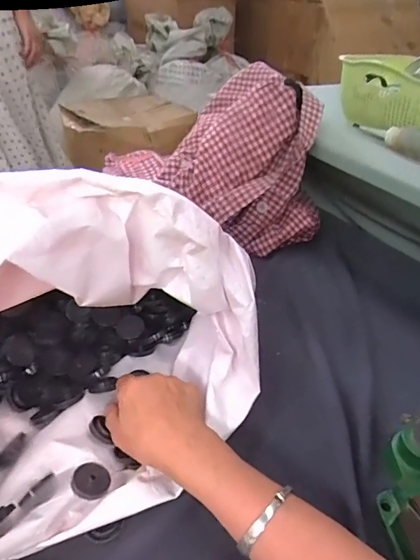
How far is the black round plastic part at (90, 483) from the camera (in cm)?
38.1
